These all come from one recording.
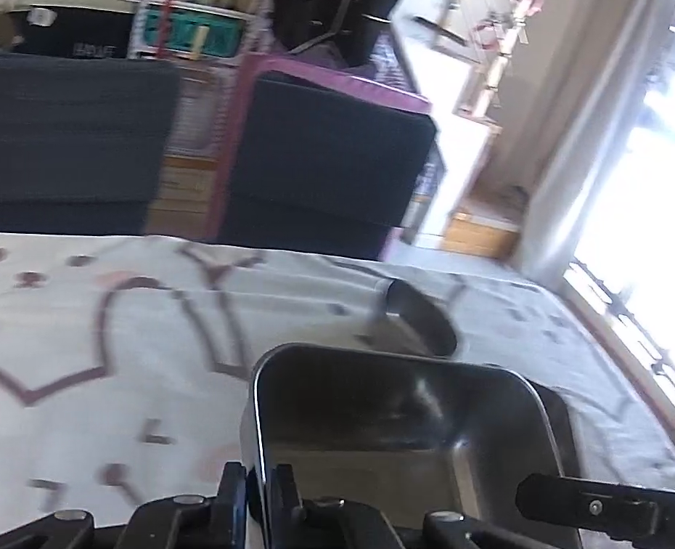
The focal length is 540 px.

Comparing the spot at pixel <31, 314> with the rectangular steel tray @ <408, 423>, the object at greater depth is the spot at pixel <31, 314>.
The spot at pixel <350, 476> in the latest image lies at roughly 19.6cm from the camera.
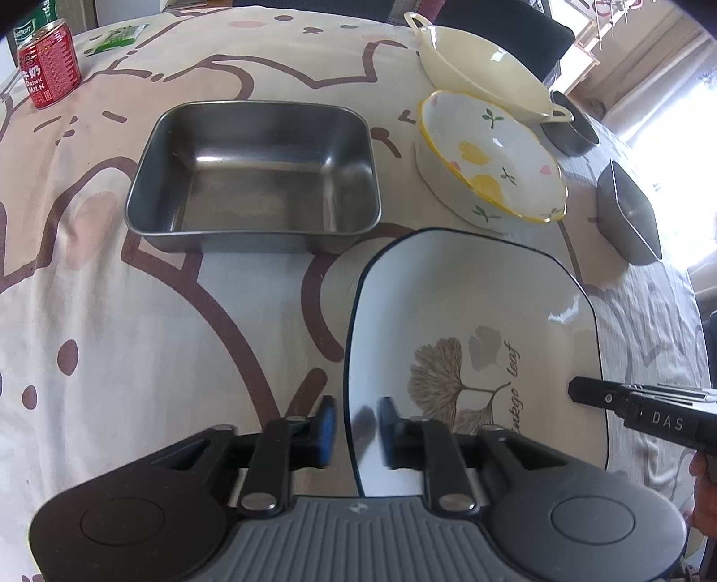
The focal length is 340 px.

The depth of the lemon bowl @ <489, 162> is 27.3cm.
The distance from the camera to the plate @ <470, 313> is 21.6cm.
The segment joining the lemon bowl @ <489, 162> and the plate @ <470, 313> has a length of 16.5cm.
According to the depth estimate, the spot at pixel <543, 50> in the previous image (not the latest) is 278.9cm from the camera.
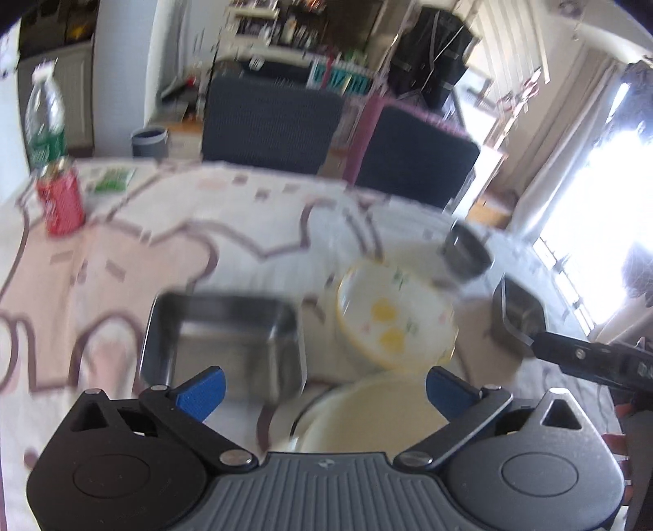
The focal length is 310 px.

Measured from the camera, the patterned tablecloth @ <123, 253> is 31.8cm away.
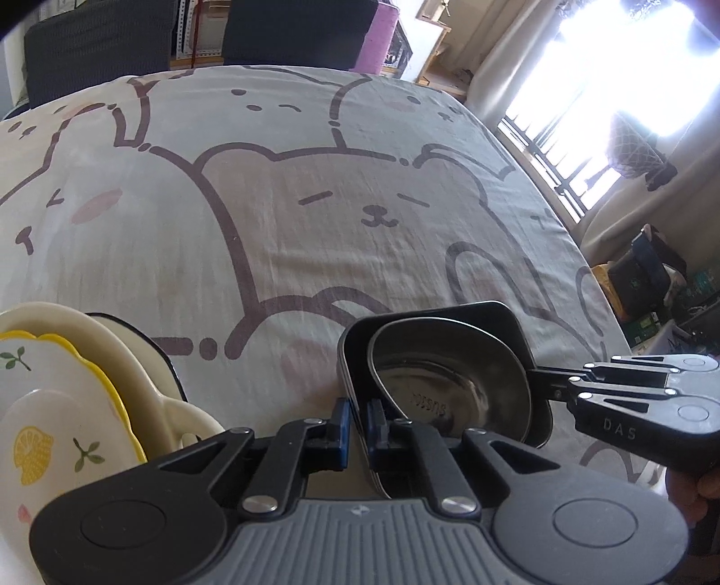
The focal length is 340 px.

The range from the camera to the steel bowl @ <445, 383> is 20.4cm.
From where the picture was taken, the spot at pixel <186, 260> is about 21.7cm away.
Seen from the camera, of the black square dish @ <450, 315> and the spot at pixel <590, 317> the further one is the spot at pixel <590, 317>.
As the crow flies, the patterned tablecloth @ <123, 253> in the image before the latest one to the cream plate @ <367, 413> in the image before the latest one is 33.3cm.
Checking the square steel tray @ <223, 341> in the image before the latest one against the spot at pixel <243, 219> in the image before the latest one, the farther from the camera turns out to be the spot at pixel <243, 219> in the image before the latest one.
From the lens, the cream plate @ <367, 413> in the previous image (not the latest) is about 22.8cm away.
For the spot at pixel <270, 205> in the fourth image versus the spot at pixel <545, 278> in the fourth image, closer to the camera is the spot at pixel <270, 205> in the fourth image.
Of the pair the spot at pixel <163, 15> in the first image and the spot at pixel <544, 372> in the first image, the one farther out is the spot at pixel <163, 15> in the first image.
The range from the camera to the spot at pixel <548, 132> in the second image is 33.8cm.
